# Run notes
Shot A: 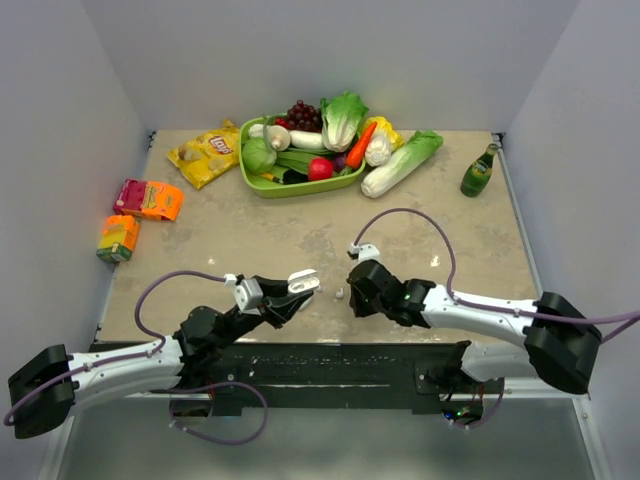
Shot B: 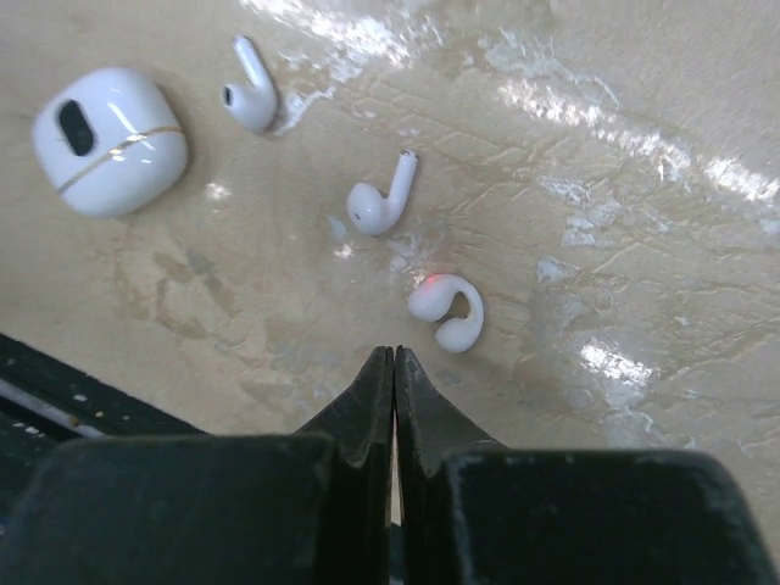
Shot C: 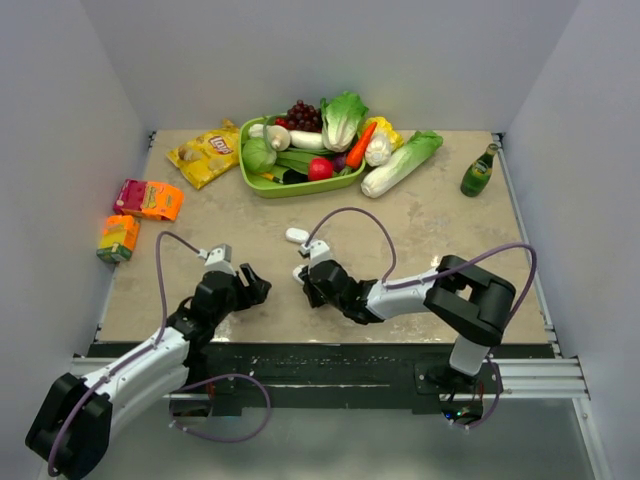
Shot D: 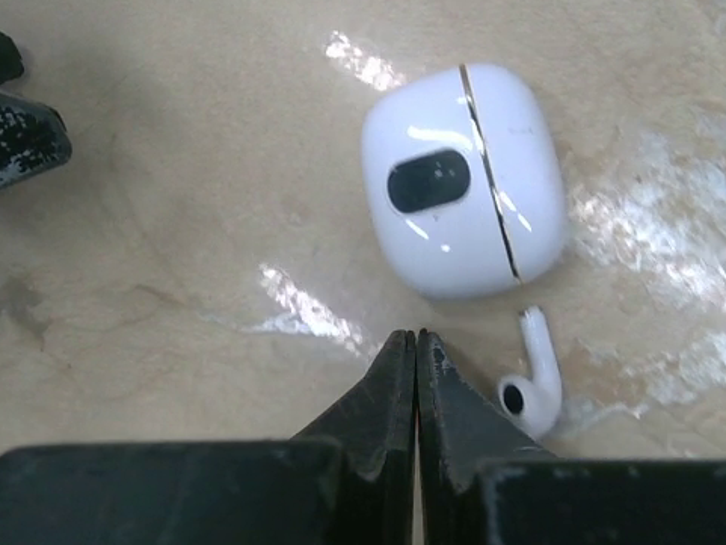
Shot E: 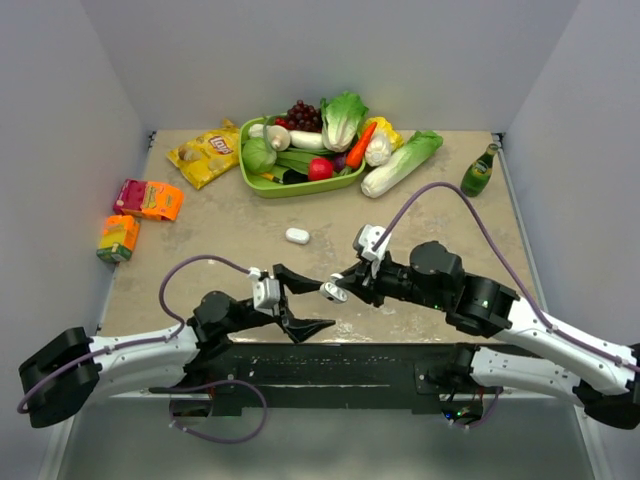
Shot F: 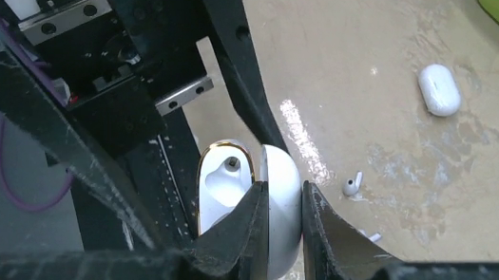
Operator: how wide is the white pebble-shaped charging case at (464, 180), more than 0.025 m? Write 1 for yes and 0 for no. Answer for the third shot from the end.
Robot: 1
